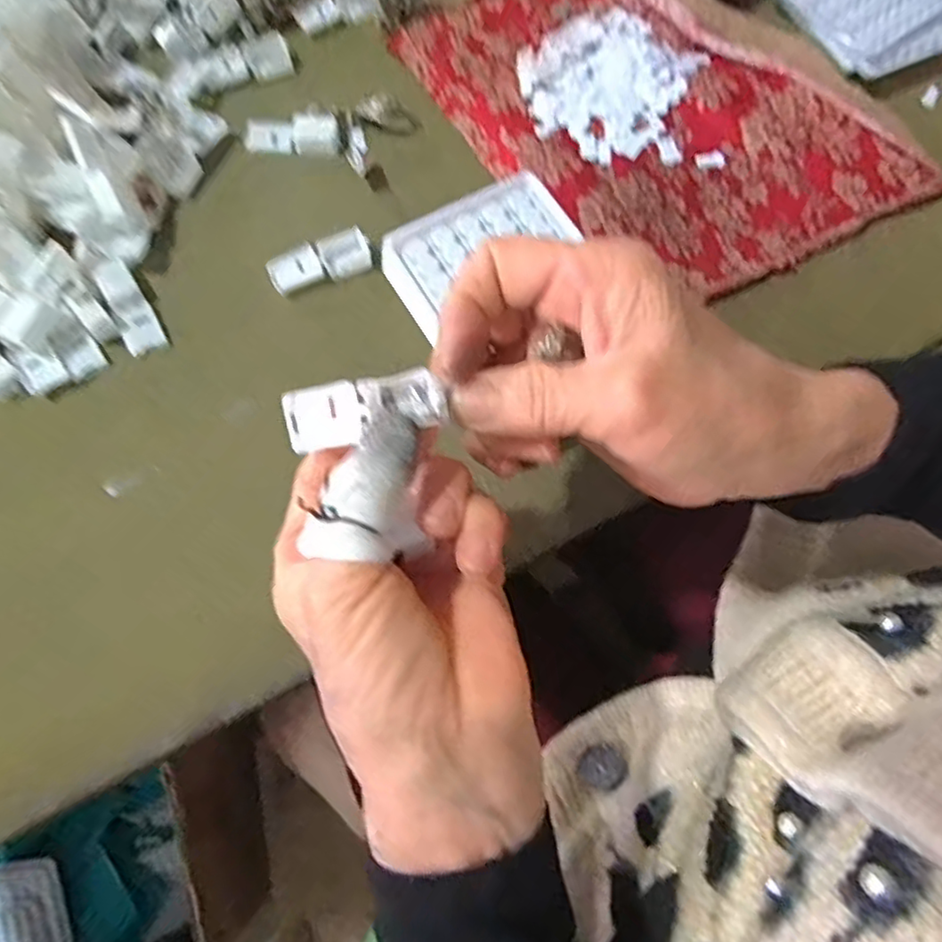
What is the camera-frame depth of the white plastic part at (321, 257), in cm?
35.8
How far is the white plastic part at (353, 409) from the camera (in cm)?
21.1
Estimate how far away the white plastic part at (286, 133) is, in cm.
38.5
